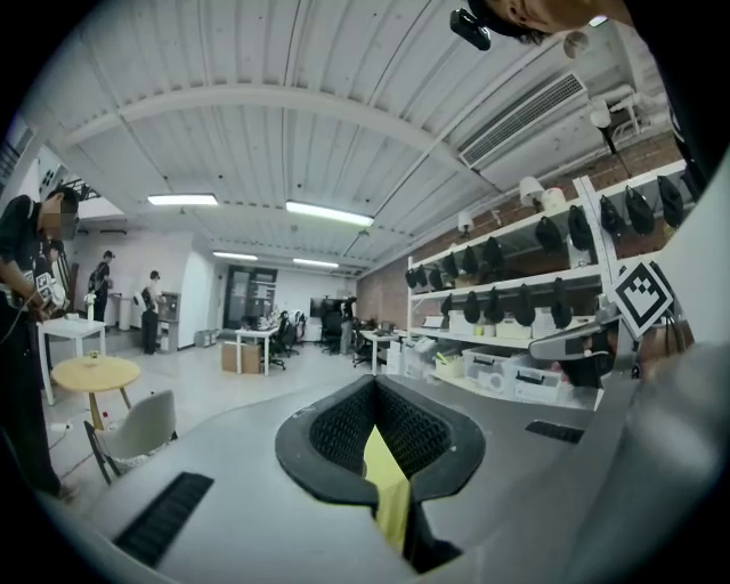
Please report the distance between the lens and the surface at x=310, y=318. Maybe 553.4 centimetres.
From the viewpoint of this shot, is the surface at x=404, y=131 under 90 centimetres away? no
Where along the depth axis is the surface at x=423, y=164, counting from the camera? That's 171.4 centimetres.
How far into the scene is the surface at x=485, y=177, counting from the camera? I'd say 140.6 centimetres.
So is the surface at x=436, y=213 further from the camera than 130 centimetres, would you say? yes
